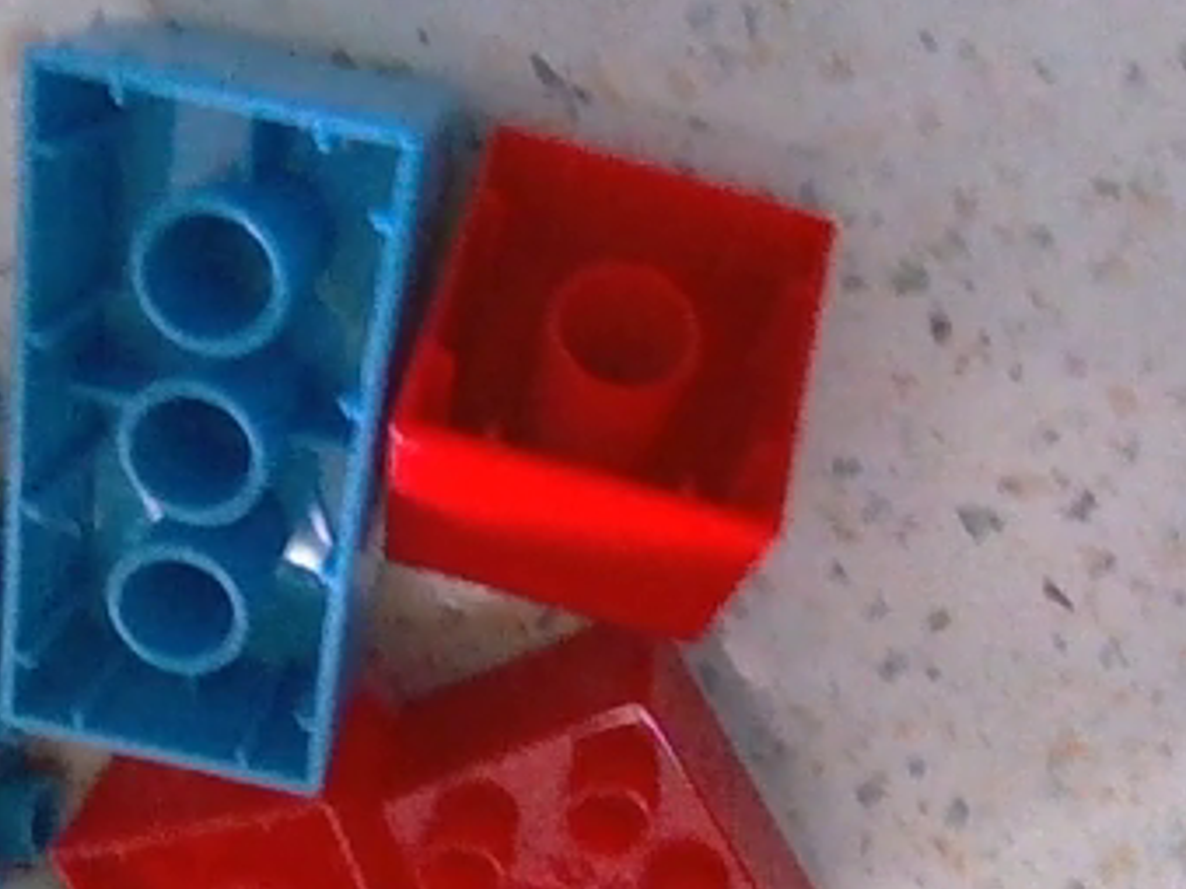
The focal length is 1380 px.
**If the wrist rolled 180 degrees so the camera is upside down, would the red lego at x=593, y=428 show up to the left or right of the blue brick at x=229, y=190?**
left

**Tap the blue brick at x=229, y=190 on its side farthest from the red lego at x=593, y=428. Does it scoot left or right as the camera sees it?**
right

